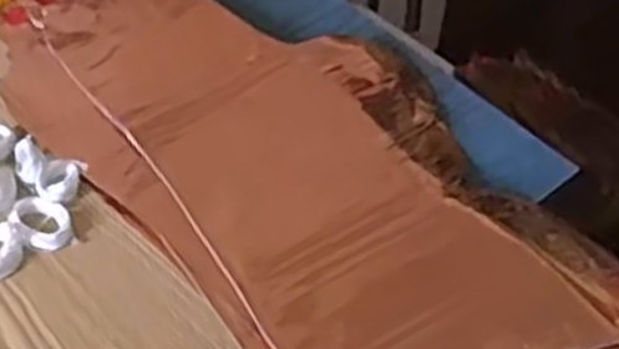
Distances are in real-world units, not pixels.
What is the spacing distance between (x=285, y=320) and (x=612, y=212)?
48.8 centimetres

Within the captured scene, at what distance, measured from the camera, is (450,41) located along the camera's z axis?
63.80 inches

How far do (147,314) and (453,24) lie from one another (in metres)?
1.212

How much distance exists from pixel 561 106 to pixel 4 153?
55.6 centimetres

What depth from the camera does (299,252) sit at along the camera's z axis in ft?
1.725

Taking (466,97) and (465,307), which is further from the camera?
(466,97)

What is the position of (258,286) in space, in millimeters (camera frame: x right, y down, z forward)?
(-27, 60, 509)

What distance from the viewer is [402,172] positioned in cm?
58.0

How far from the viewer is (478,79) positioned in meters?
0.945

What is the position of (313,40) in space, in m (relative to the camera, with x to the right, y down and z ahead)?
(0.002, -0.092, 0.664)

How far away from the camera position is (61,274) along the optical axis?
1.690 ft

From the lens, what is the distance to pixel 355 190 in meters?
0.565

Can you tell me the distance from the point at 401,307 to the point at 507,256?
74 mm

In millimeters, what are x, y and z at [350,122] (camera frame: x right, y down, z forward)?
(26, -32, 601)

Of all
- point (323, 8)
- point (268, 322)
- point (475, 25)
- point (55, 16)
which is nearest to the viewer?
point (268, 322)

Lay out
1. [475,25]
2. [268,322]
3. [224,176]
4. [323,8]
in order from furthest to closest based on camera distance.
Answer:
[475,25], [323,8], [224,176], [268,322]

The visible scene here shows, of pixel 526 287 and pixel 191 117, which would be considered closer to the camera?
pixel 526 287

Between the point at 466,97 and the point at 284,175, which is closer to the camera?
the point at 284,175

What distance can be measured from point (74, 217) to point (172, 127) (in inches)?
3.31

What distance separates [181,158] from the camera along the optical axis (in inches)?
22.22

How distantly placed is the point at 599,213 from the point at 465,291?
16.22 inches

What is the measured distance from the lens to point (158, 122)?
0.580 meters

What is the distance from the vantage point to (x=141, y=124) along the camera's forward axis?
1.901 ft
